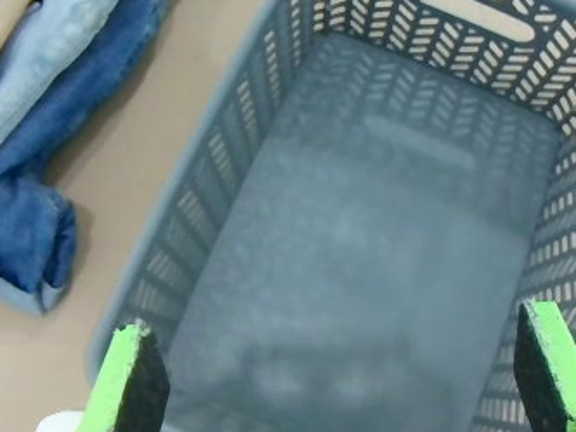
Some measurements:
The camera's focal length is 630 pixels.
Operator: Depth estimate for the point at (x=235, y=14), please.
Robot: 468 mm
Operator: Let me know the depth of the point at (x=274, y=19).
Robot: 341 mm
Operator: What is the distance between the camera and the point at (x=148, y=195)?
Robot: 431 mm
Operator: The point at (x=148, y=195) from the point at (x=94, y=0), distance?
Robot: 137 mm
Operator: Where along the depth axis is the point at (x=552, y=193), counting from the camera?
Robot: 409 mm
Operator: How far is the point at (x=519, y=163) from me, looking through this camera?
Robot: 431 mm
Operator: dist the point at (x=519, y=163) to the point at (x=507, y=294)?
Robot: 95 mm
